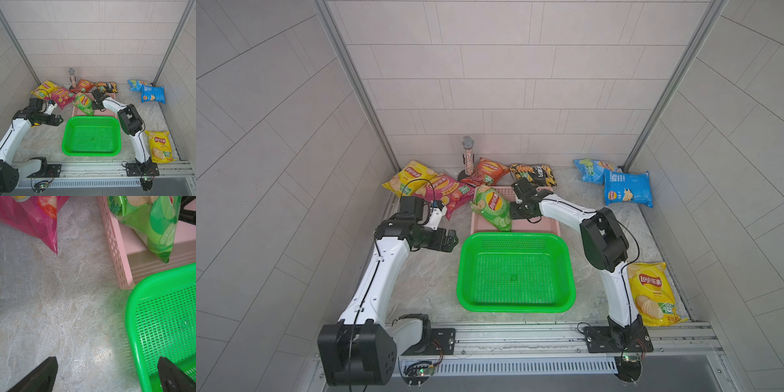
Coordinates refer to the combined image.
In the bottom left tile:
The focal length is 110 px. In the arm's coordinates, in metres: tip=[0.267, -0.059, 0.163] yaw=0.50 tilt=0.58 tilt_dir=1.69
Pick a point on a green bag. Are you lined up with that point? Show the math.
Green bag: pixel (156, 226)
Where the gripper would land: (93, 326)
Error right in the image ~ 0.090 m
Error up in the image ~ 0.159 m
Image right, in the arm's axes = (cos(yaw), sin(yaw)) = (cos(0.50), sin(0.50)) = (0.878, 0.479)
Image up, in the arm's axes = (-sin(yaw), cos(yaw)) = (-0.479, 0.878)
Move = error right * image right + error up * image up = 0.090 * (0.878, 0.479) + 0.159 * (-0.479, 0.878) = (0.003, 0.183) m
Goal = tip + move = (0.267, -0.059) + (0.003, 0.183) = (0.270, 0.124) m
Distance to move = sqrt(0.003**2 + 0.183**2) = 0.183 m
Lined up (within 0.02 m)? 0.183 >= 0.02, so no
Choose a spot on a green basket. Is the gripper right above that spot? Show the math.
Green basket: pixel (176, 275)
Where the gripper would land: (93, 326)
Error right in the image ~ 0.124 m
Error up in the image ~ 0.086 m
Image right, in the arm's axes = (cos(yaw), sin(yaw)) = (cos(0.50), sin(0.50)) = (0.878, 0.479)
Image up, in the arm's axes = (-sin(yaw), cos(yaw)) = (-0.479, 0.878)
Move = error right * image right + error up * image up = 0.124 * (0.878, 0.479) + 0.086 * (-0.479, 0.878) = (0.068, 0.135) m
Goal = tip + move = (0.267, -0.059) + (0.068, 0.135) = (0.335, 0.076) m
Distance to move = sqrt(0.068**2 + 0.135**2) = 0.151 m
Lined up (within 0.02 m)? 0.151 >= 0.02, so no
